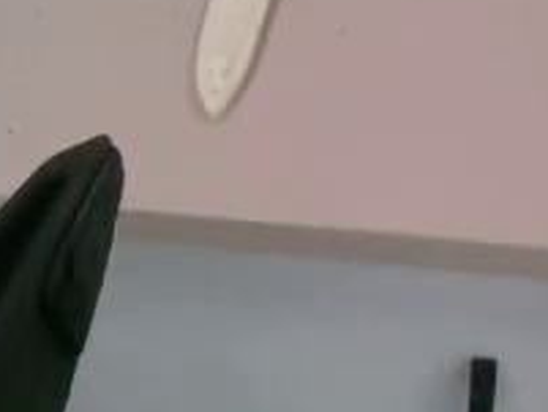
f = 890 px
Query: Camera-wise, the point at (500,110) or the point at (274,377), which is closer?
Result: The point at (500,110)
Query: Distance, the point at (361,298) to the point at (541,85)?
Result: 0.112 metres
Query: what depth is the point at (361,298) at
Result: 0.361 metres
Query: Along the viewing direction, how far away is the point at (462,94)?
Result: 0.349 metres
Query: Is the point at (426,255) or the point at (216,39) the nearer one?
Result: The point at (426,255)
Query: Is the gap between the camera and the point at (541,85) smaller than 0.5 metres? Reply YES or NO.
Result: YES
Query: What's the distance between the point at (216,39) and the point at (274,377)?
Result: 0.157 metres
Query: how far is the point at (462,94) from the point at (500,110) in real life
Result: 0.018 metres
